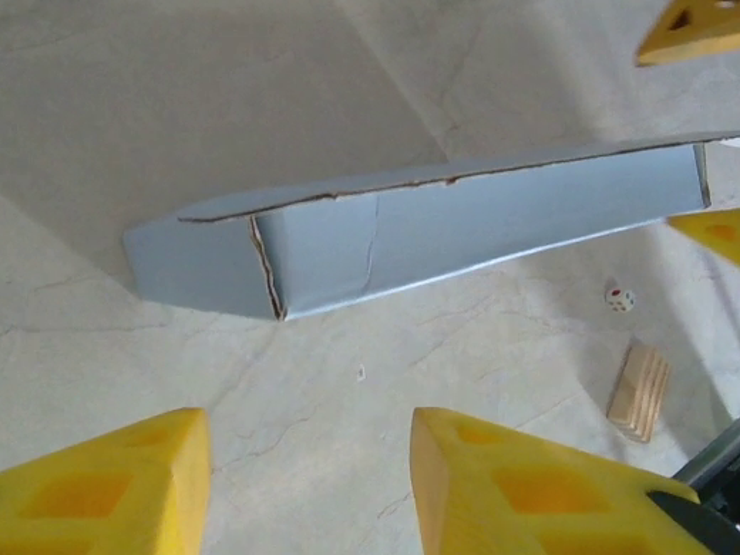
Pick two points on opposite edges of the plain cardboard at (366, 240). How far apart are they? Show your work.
True span: about 23.6 cm
Endpoints: (134, 274), (707, 191)
Span in pixels = sqrt((707 - 134)^2 + (274 - 191)^2) = 579 px
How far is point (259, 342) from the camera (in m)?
0.26
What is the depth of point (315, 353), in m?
0.28
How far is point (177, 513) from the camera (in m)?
0.07
